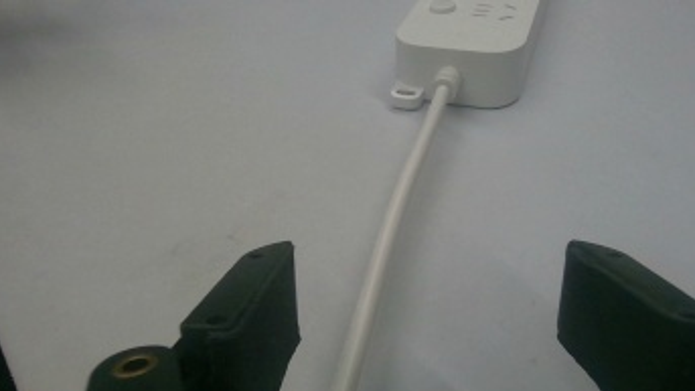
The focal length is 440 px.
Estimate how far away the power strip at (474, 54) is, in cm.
21.5
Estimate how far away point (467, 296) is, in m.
0.155
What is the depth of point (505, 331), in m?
0.145
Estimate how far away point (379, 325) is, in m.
0.150
